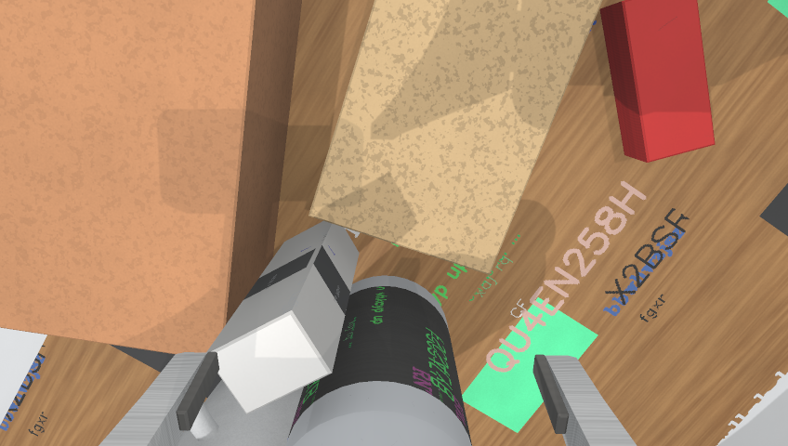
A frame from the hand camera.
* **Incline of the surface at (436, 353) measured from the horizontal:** 90 degrees
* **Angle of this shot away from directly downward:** 15 degrees
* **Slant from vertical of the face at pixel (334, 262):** 0 degrees
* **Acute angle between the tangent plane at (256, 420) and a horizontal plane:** 89 degrees
